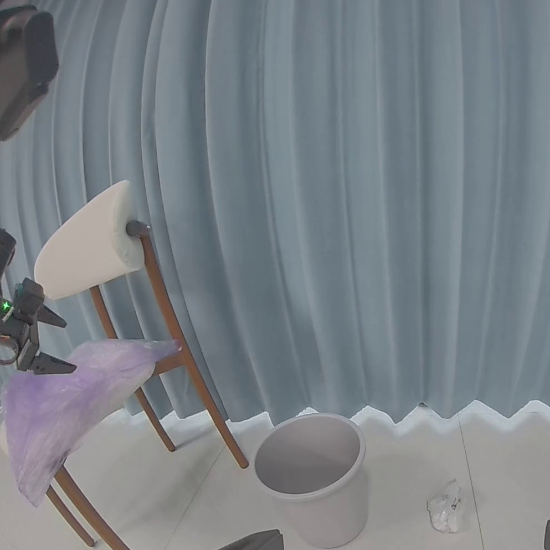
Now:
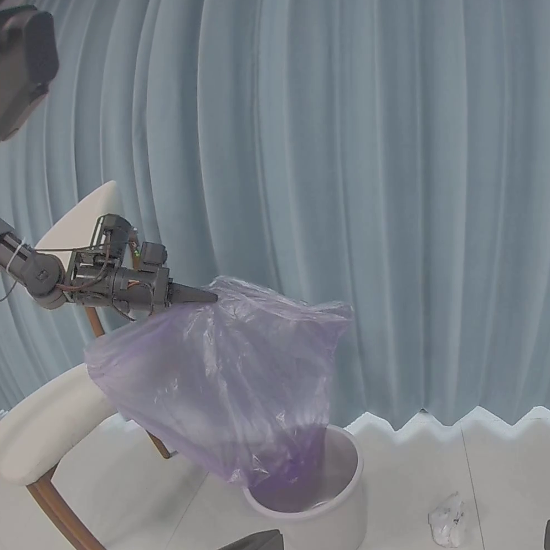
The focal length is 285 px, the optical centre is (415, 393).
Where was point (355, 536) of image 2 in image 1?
[357, 521]
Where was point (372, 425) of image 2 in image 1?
[373, 418]
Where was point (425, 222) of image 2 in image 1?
[424, 223]
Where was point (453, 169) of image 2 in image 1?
[450, 172]
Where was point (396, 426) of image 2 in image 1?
[397, 418]
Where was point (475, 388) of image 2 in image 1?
[472, 382]
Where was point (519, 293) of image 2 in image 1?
[514, 290]
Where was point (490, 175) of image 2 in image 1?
[486, 177]
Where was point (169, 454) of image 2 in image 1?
[174, 447]
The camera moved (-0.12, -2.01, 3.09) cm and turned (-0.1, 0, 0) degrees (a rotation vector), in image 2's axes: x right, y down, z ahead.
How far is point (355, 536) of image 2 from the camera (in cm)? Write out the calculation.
In image 1: (357, 521)
Lens distortion: too large to triangulate
Depth by eye: about 54.0 cm
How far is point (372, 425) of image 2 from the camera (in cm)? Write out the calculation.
In image 1: (373, 418)
Lens distortion: small
With the camera's turn undone = (373, 418) rotated by (0.1, 0, 0) degrees = (373, 417)
Disparity in y = 417 - 425 = -8 px, too small to triangulate
Depth by eye: about 93.3 cm
